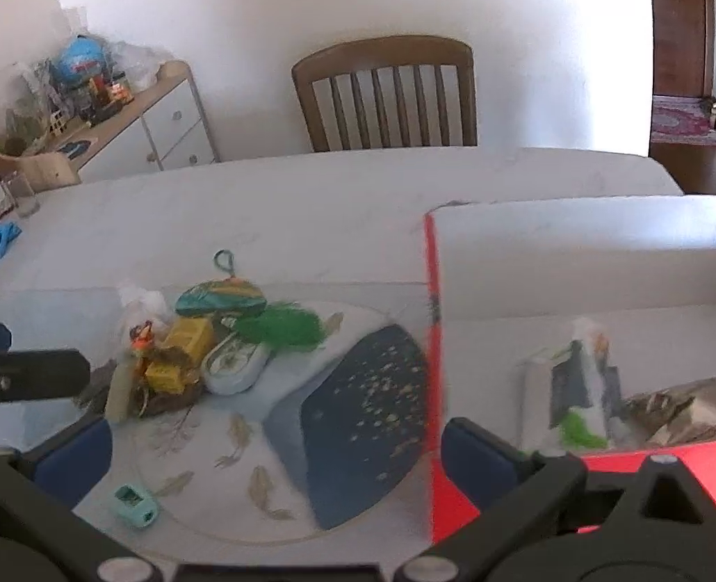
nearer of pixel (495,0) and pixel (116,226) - Pixel (116,226).
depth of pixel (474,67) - 114.4cm.
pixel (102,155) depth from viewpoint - 95.8cm.
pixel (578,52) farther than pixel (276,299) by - 66.4cm.
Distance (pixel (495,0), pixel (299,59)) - 54.4cm.
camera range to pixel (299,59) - 128.6cm.
